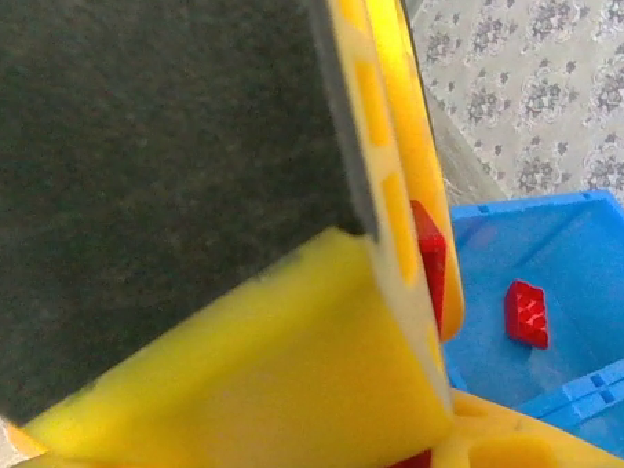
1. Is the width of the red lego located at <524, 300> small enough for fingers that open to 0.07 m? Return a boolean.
true
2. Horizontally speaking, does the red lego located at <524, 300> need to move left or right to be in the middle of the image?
left
